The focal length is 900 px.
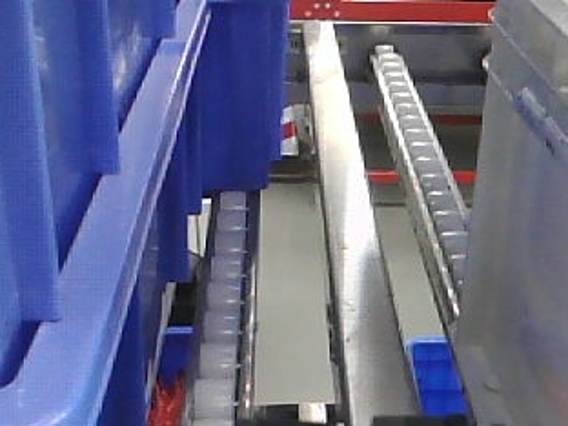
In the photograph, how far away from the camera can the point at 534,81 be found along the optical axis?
373mm

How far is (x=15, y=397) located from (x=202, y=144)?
518 millimetres

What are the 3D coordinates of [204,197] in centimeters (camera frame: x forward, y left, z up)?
(74.9, 6.5, 1.2)

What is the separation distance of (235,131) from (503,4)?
33.1cm

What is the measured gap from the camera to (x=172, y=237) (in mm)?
546

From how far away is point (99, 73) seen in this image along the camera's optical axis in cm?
32.5

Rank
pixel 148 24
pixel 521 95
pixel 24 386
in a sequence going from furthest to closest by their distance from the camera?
pixel 148 24, pixel 521 95, pixel 24 386

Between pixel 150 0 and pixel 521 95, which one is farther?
pixel 150 0

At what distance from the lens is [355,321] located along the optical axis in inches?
22.03

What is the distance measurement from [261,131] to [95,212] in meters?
0.420

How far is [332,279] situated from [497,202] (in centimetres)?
20.1

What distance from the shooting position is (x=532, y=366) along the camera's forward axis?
40.2 cm

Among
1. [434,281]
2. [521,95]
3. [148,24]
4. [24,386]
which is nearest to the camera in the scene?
[24,386]

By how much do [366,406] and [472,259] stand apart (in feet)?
0.330

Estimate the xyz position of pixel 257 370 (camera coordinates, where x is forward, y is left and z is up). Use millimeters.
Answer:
(562, 16, -99)

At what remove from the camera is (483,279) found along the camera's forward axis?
0.478 meters

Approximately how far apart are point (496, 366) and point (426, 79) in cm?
83.2

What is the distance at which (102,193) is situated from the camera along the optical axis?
1.060 feet

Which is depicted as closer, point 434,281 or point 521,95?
point 521,95

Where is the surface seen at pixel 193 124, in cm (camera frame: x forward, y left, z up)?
(65.5, 6.4, 6.3)

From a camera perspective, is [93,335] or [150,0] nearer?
[93,335]

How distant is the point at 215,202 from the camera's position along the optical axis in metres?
0.734

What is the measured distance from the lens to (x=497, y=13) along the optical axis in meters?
0.434
